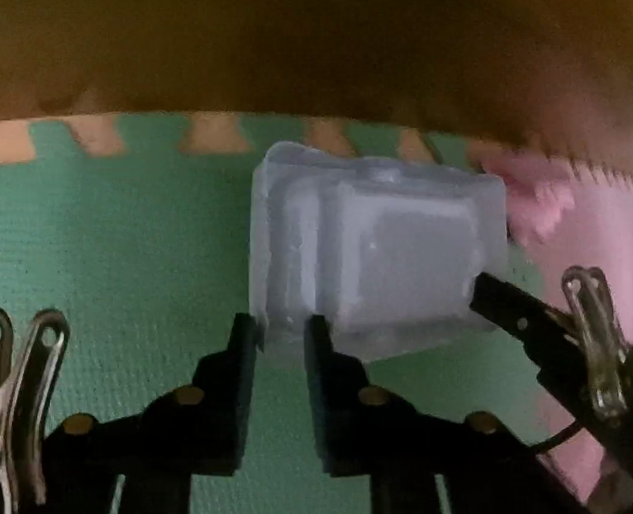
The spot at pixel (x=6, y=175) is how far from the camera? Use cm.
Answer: Approx. 10.3cm.
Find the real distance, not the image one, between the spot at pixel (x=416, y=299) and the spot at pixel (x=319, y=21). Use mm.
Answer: Approx. 101mm.
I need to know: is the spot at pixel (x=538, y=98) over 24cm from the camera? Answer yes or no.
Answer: No.
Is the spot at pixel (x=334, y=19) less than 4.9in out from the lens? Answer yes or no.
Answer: Yes.
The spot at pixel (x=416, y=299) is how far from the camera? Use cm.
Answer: Approx. 13.2cm.
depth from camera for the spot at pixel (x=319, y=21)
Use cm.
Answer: Approx. 9.6cm.
